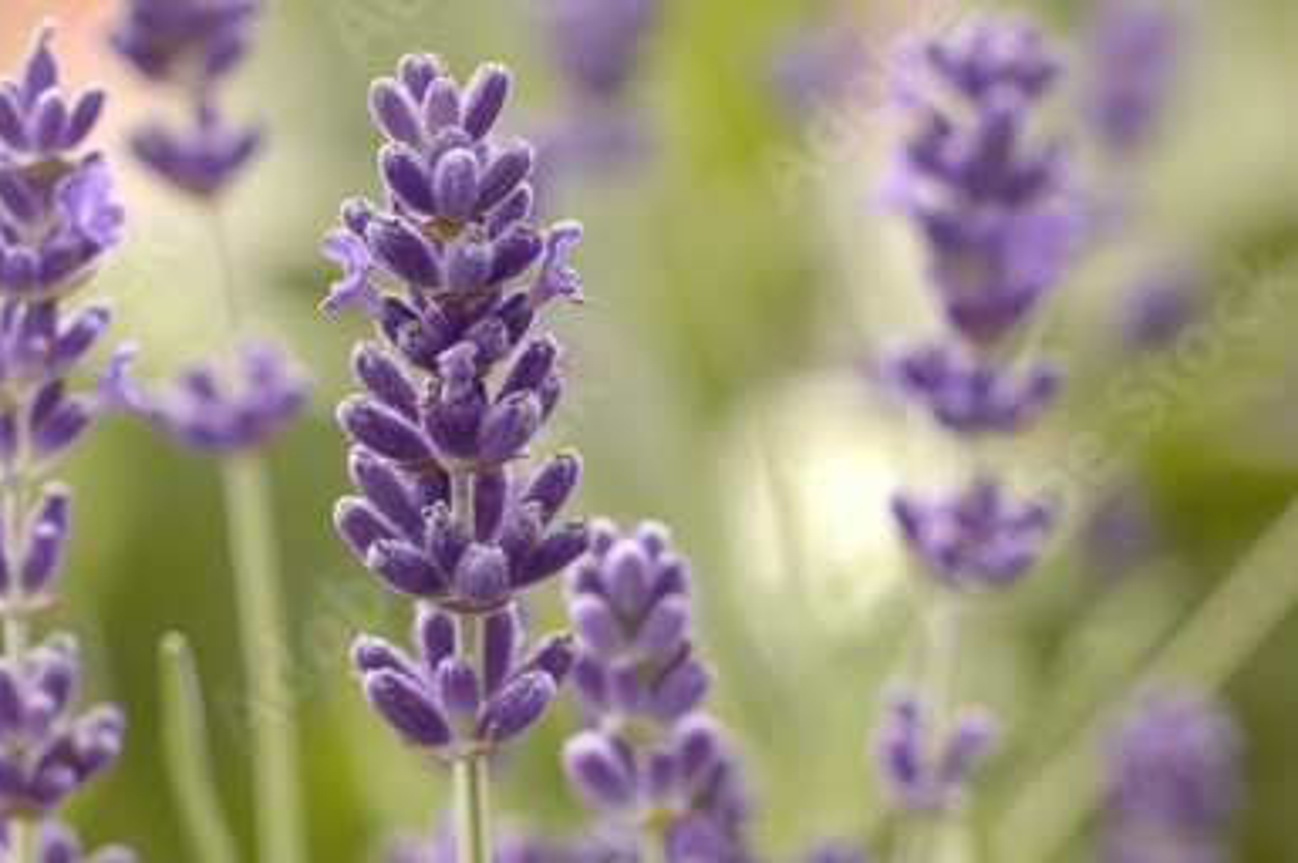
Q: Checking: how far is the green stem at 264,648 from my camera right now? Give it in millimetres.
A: The depth is 322mm.
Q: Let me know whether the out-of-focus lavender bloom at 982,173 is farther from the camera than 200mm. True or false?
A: True
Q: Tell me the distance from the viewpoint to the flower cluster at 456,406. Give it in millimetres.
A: About 237mm from the camera.
